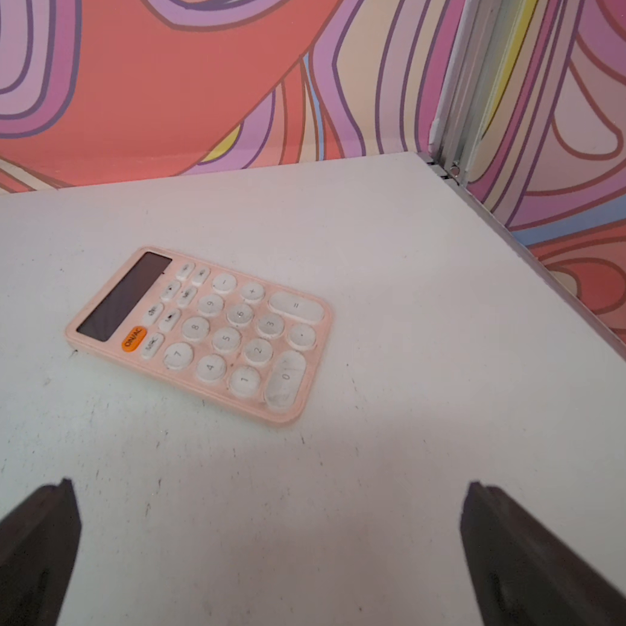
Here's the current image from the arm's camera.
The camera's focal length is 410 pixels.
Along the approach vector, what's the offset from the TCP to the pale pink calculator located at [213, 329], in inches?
To be level with the pale pink calculator located at [213, 329], the gripper must still advance 5in.

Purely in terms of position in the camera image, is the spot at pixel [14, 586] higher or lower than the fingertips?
The spot at pixel [14, 586] is lower in the camera image.

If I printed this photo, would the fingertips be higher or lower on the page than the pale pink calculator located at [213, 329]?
The fingertips are lower in the photo.

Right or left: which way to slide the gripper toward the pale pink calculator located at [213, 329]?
In this image, the pale pink calculator located at [213, 329] sits on the gripper's left.

